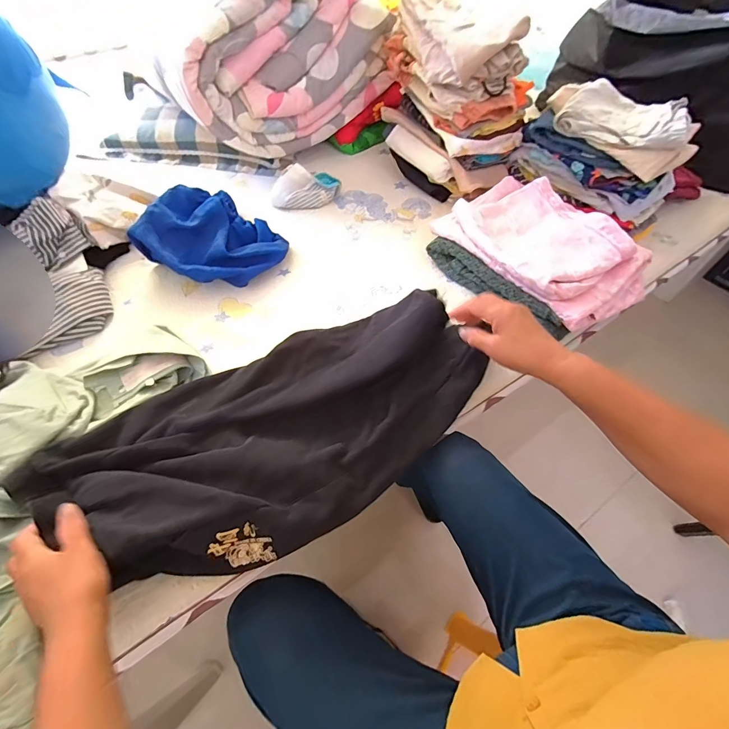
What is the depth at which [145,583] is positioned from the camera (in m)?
0.415

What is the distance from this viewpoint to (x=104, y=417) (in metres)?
0.499

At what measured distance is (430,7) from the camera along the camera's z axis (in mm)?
677

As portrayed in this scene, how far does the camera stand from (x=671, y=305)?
1.369 meters

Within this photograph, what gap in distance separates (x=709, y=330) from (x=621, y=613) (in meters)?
1.450

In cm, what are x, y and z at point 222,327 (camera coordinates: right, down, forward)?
(-24.7, -6.5, 62.2)

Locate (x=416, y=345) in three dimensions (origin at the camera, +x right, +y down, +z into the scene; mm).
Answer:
(78, -29, 538)

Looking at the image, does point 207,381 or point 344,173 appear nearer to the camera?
point 207,381

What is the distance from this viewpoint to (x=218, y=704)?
66.5 cm

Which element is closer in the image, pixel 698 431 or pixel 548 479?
pixel 698 431

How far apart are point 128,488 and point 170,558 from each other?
0.094 metres

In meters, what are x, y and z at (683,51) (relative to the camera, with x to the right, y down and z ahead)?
(0.659, -0.646, 0.738)

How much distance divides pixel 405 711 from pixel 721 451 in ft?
1.356

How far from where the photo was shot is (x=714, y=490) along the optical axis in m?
0.310

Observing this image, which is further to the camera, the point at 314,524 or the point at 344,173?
the point at 344,173

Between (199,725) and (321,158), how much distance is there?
1247mm

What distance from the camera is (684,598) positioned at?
81.4 cm

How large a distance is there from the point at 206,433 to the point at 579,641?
0.476 meters

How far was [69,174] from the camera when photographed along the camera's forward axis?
0.695m

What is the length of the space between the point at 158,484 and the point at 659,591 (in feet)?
3.616

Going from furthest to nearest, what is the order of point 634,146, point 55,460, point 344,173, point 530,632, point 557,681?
point 344,173 > point 634,146 > point 55,460 > point 530,632 > point 557,681

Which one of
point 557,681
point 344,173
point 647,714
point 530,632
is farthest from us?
point 344,173

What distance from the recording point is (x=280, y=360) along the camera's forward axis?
522mm
